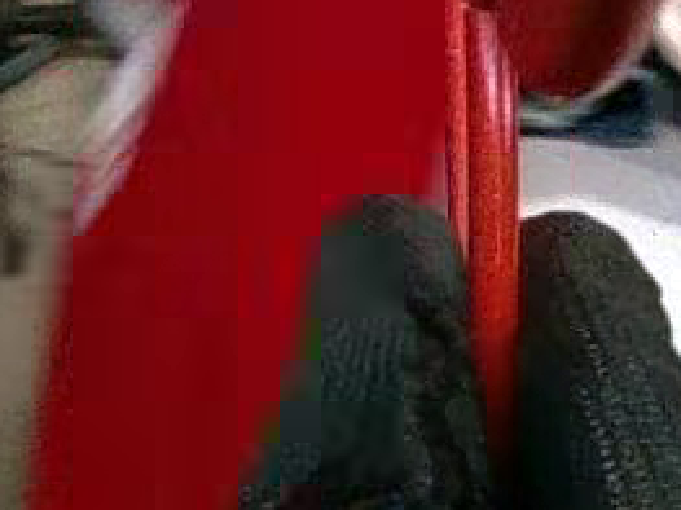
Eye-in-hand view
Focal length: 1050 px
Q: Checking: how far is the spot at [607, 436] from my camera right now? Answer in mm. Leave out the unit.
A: 63
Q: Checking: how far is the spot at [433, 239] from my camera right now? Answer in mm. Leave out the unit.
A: 79
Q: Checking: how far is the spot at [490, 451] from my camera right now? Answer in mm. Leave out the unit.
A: 70
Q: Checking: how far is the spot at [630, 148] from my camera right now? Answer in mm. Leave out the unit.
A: 379
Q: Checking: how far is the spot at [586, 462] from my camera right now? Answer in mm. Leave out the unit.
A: 62
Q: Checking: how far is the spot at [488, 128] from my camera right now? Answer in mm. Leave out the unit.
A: 81
